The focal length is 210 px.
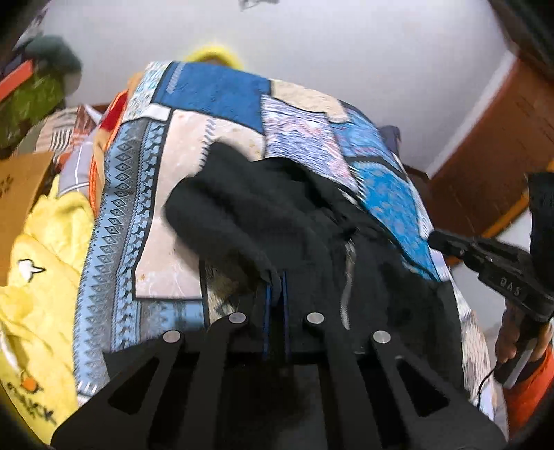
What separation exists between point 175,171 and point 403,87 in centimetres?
150.8

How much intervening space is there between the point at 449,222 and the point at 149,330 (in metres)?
2.191

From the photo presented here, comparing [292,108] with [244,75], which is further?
[292,108]

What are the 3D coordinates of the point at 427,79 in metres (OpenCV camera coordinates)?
(1.047, -1.002, 0.942)

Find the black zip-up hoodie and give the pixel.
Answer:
(263,222)

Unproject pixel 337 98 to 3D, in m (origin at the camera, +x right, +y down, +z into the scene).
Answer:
(0.373, -0.778, 1.120)

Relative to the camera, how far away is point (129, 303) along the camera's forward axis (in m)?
0.200

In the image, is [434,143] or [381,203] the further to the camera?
[434,143]

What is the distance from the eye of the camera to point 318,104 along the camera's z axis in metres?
0.484

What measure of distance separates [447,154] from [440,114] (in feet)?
1.659

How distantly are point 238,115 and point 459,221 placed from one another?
2015 millimetres

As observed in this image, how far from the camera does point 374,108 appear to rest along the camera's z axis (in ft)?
3.893

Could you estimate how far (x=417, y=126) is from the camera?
1306 millimetres

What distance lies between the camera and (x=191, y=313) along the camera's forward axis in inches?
8.24

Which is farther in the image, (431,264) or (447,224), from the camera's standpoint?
(447,224)

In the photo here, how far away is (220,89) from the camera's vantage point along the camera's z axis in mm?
324

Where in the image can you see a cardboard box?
(17, 197)

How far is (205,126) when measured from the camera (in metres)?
0.287

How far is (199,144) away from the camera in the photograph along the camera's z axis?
0.280 metres
